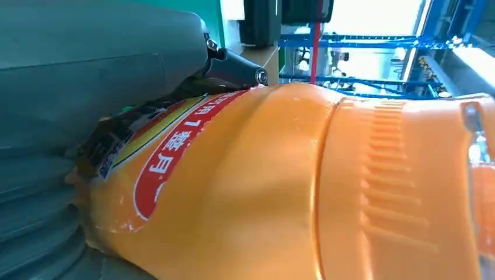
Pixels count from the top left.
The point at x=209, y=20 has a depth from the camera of 26.0 in.
